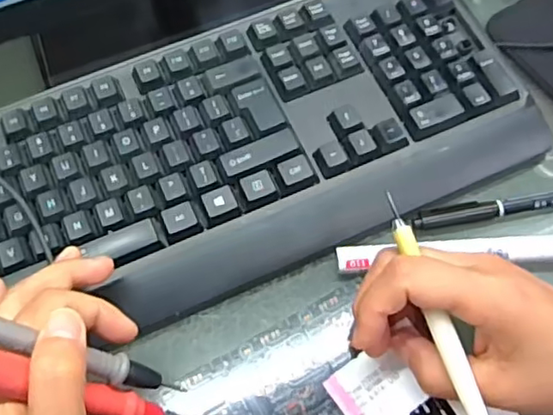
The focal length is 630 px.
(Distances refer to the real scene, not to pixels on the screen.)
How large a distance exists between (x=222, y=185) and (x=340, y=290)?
0.295ft

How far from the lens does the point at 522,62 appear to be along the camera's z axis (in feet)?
1.442

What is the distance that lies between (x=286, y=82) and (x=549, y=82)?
0.606ft

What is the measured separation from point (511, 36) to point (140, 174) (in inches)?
11.02

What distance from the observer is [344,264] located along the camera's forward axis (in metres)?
0.358

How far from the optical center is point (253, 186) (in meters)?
0.362

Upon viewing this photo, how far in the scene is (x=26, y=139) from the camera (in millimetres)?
370

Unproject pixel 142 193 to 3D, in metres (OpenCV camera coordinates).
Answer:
(-0.078, -0.008, 0.358)

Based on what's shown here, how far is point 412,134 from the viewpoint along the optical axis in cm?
38.3

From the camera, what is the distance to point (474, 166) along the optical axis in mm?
393

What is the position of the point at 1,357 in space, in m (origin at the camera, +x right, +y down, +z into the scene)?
(-0.103, 0.055, 0.232)

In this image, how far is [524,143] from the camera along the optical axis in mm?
400

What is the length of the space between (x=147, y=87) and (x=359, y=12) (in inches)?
5.82

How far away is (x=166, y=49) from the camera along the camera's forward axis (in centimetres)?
39.8

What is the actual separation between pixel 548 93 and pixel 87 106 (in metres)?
0.303

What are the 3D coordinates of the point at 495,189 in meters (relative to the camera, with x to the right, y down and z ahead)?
(0.136, -0.012, 0.396)

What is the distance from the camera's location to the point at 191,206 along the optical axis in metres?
0.357

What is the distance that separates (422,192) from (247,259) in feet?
0.376
